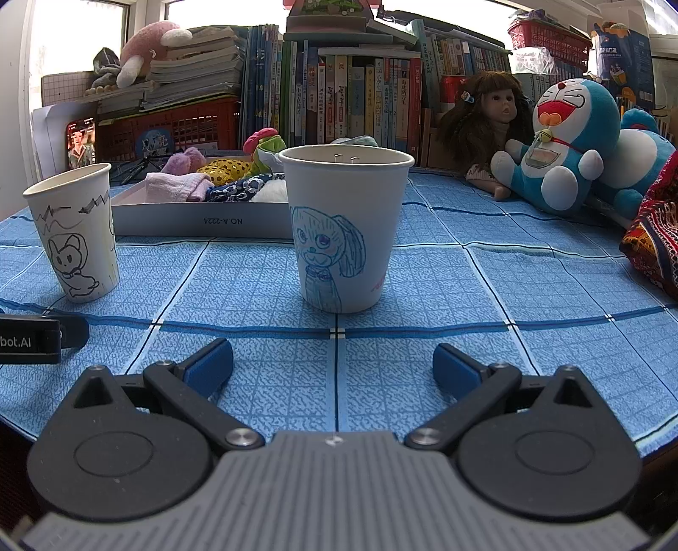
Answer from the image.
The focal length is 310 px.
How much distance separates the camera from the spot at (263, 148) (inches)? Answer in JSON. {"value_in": 13.3}
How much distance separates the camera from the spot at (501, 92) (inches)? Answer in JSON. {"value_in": 17.1}
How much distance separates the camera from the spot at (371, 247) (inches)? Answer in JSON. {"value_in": 6.7}
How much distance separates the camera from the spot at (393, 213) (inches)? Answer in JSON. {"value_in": 6.6}
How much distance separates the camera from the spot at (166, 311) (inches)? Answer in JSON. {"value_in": 7.1}
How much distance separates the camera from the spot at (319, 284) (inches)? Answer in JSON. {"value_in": 7.1}
